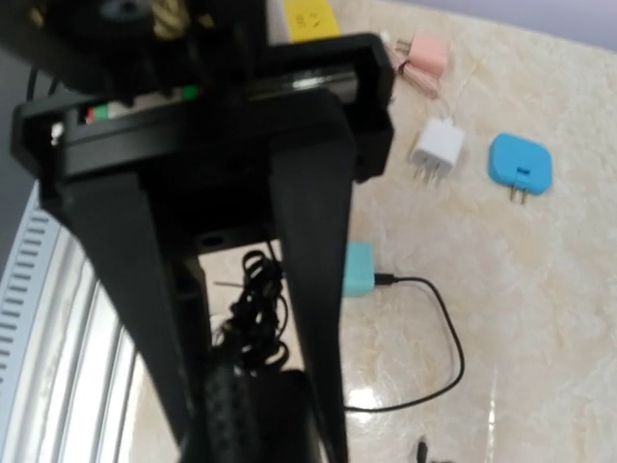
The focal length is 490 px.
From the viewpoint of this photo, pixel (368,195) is 45 cm away.
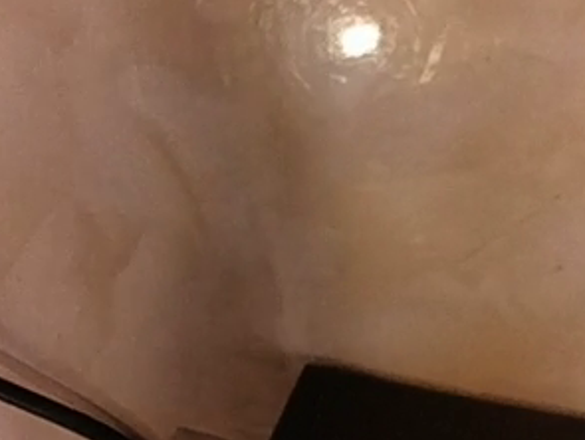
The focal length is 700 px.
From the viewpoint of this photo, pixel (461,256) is 9 cm away.
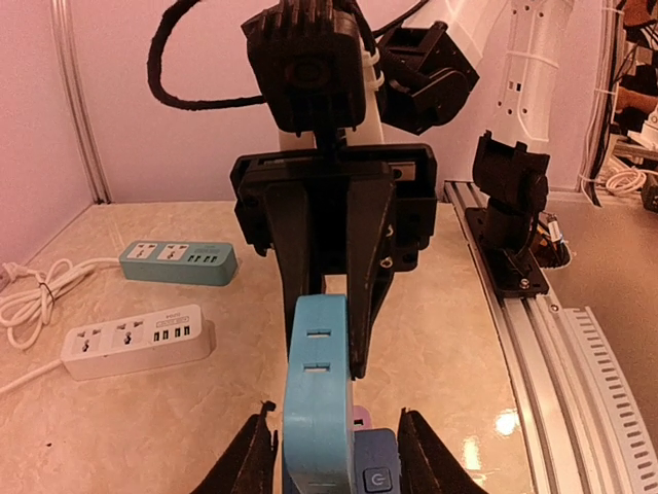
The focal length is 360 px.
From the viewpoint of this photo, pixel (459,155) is 62 cm away.
